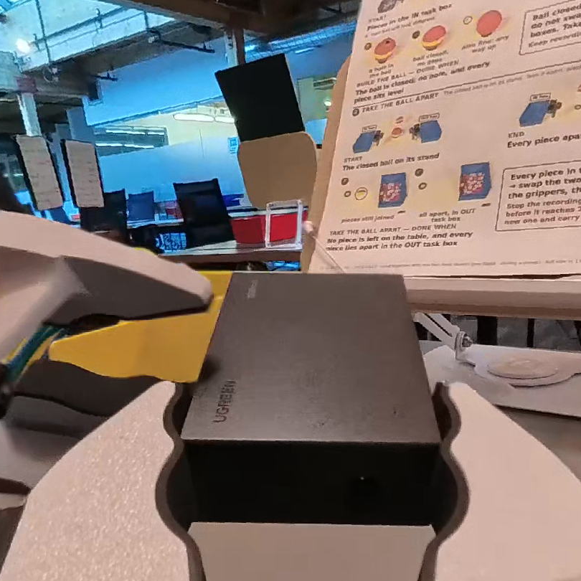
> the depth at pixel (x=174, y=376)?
Roughly 429 millimeters from the viewpoint.
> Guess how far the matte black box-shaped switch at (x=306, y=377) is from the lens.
It's 129 millimeters away.
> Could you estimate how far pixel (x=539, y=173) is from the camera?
418 millimeters, roughly.
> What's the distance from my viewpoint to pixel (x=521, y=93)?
It's about 449 millimeters away.
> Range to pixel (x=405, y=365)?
133 millimeters or so.
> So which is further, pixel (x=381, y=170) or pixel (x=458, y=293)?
I think pixel (x=381, y=170).
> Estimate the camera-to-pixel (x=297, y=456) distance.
The camera is 108 millimeters from pixel (x=297, y=456).
